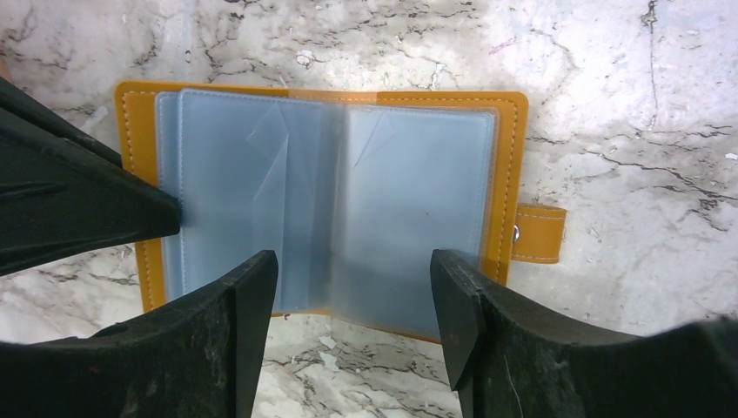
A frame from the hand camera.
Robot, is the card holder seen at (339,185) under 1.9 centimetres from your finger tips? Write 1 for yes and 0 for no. 0
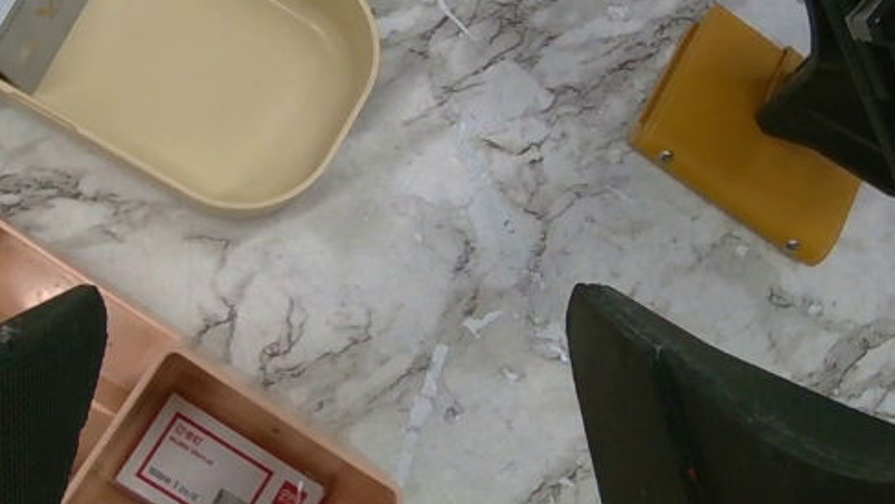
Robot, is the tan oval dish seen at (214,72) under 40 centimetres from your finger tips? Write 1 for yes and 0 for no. 1
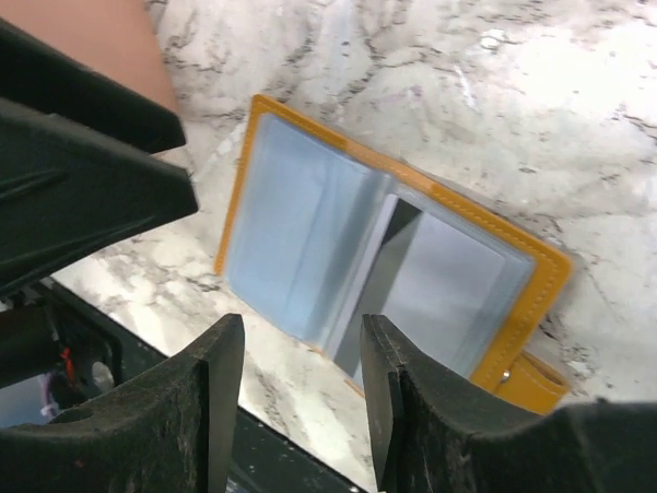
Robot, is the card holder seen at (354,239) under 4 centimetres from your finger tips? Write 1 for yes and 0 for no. 0
